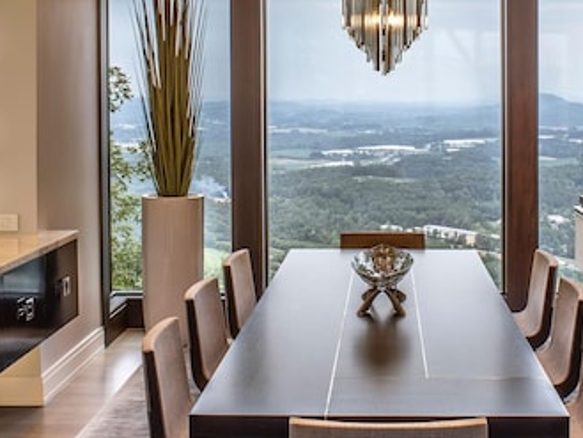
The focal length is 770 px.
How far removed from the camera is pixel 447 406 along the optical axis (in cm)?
202

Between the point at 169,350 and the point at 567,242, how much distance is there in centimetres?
336

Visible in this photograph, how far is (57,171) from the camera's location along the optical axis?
427 cm

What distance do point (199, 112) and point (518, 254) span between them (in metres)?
2.27

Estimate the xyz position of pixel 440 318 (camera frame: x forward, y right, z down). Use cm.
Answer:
(280, 54, 36)

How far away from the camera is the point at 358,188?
5.28 m

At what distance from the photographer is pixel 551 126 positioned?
4986mm

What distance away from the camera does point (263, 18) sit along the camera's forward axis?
507cm

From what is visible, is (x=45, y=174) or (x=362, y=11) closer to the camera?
(x=362, y=11)

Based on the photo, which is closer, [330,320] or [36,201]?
[330,320]

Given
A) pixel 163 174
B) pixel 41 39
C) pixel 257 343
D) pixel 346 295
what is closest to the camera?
pixel 257 343

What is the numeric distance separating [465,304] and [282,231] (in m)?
2.44

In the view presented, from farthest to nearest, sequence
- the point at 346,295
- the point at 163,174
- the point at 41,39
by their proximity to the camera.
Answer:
the point at 163,174 → the point at 41,39 → the point at 346,295

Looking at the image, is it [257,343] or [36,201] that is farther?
[36,201]

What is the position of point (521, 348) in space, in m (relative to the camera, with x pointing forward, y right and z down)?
(2.45, 0.74, 0.42)

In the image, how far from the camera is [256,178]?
5105 millimetres

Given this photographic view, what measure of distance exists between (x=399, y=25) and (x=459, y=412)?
5.29 ft

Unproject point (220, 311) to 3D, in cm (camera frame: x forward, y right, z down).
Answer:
(326, -28, 37)

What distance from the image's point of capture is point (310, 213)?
529 centimetres

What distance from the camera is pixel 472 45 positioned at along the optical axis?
496cm

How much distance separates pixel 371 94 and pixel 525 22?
3.74ft

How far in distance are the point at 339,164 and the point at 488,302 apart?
7.93 feet

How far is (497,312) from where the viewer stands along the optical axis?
2842 millimetres
